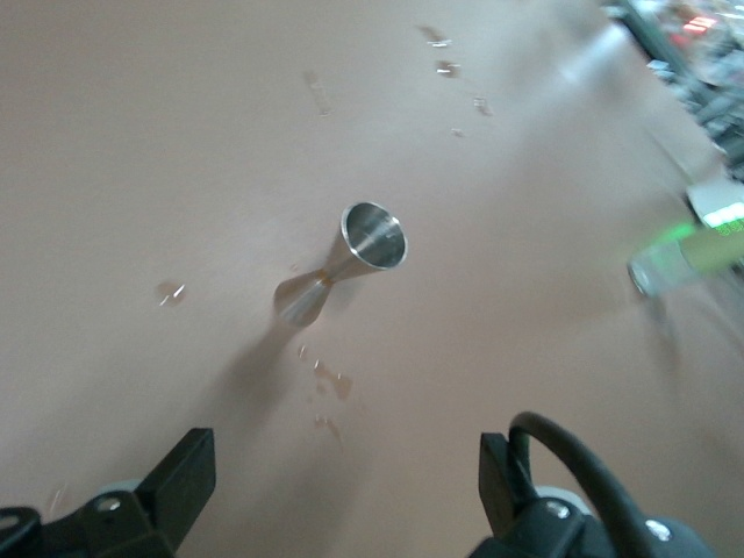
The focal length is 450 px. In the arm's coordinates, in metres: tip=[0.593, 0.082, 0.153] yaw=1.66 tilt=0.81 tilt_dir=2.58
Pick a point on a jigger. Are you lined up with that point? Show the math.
Jigger: pixel (370, 244)
Where the gripper would land if lowered straight down: (225, 493)
Error right in the image ≈ 0.046 m
Error up in the image ≈ 0.144 m
Image right, in the arm's axes = (cos(yaw), sin(yaw)) = (cos(1.66), sin(1.66)) = (-0.089, 0.996)
Image up, in the arm's axes = (-sin(yaw), cos(yaw)) = (-0.996, -0.089)
Move = error right × image right + error up × image up = 0.046 × (-0.089, 0.996) + 0.144 × (-0.996, -0.089) = (-0.148, 0.033) m
Target = tip + move = (0.593, 0.082) + (-0.148, 0.033) = (0.445, 0.115) m
Length of the move = √((-0.148)² + 0.033²) = 0.152 m
Lined up (within 0.02 m)? 0.152 ≥ 0.02, so no
